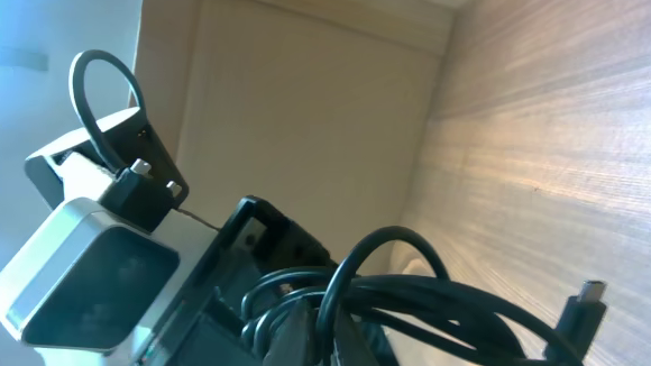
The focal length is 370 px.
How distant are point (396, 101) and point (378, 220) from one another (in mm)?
304

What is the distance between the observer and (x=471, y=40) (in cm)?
75.4

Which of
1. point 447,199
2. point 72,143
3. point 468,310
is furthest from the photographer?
point 447,199

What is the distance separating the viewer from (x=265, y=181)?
93.1 centimetres

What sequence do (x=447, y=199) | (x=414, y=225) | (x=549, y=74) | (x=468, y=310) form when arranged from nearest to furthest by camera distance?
(x=468, y=310) < (x=549, y=74) < (x=447, y=199) < (x=414, y=225)

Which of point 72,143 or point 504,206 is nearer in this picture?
point 72,143

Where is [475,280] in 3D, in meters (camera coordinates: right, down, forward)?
(0.227, 0.147, 0.553)

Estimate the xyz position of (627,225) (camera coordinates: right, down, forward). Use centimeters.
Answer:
(27.6, 3.8, 33.2)

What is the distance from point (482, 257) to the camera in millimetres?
548

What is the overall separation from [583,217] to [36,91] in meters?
2.344

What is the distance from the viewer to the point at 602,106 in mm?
389

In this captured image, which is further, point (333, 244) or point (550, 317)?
point (333, 244)

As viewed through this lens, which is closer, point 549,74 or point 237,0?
point 549,74

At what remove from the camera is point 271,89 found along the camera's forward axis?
90.5cm

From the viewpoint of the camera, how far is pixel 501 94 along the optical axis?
595 mm

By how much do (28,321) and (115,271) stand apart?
2.7 centimetres

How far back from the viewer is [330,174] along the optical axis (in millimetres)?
927

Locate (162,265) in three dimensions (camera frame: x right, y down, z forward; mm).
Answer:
(-63, 32, 140)

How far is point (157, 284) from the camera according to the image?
0.450ft

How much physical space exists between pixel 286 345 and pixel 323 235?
88.3cm

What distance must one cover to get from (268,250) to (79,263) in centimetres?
8.7

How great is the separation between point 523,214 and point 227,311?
44.8 cm

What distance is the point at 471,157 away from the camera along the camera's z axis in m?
0.646
